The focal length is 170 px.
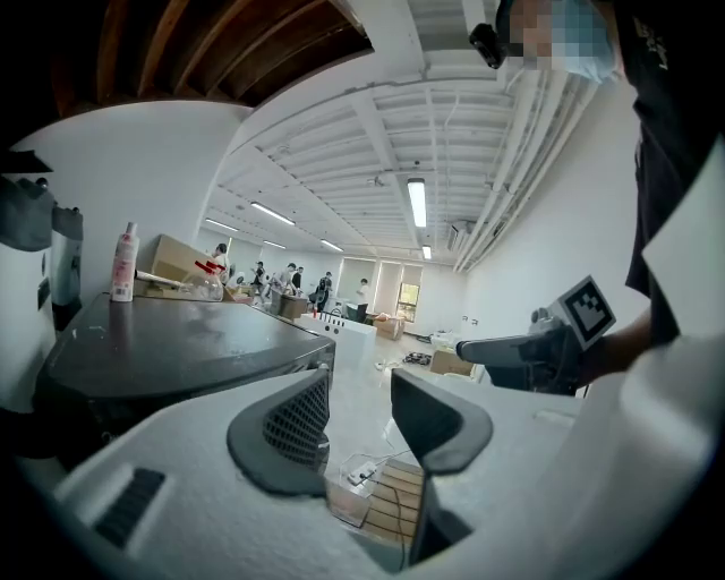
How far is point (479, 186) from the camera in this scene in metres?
1.838

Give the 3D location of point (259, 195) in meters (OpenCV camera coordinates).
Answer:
(-2.243, -2.009, 3.164)

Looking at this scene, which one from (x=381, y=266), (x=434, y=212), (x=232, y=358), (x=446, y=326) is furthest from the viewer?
(x=381, y=266)

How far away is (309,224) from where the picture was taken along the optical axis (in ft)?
14.578

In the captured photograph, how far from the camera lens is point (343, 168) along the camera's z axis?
7.093ft

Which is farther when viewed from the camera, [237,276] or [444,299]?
[444,299]

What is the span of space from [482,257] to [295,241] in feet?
15.902

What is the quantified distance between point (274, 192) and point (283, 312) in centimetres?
305.6

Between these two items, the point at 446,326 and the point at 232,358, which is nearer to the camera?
the point at 232,358

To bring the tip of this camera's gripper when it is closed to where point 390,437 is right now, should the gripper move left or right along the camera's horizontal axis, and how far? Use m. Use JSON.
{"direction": "right", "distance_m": 0.246}

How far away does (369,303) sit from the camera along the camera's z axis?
5.026 metres

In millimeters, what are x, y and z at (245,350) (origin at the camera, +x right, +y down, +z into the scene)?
(-235, 127, 293)

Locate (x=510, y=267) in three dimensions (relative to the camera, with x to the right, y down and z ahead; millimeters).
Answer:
(2060, -272, 1966)

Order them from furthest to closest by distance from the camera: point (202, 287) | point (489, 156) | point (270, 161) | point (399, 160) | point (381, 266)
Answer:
point (381, 266), point (270, 161), point (399, 160), point (489, 156), point (202, 287)

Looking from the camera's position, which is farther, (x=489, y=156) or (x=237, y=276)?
(x=237, y=276)

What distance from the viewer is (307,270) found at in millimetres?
4927

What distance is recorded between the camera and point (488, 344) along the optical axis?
0.523 ft

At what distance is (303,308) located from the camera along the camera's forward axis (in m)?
4.771

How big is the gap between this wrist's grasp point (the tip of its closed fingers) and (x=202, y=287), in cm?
103.2

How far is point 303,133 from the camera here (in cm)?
154.0

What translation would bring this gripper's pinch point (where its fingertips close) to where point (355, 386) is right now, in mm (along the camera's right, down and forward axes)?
(-114, 1310, 2047)

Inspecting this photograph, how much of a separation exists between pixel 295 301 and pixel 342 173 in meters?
3.328

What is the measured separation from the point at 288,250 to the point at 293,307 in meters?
1.748

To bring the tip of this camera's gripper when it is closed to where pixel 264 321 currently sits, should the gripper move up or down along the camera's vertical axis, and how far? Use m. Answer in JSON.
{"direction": "down", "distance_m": 0.061}

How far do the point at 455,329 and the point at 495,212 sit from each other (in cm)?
327.2

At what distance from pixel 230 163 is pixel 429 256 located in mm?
4849

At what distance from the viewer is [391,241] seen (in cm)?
500.0
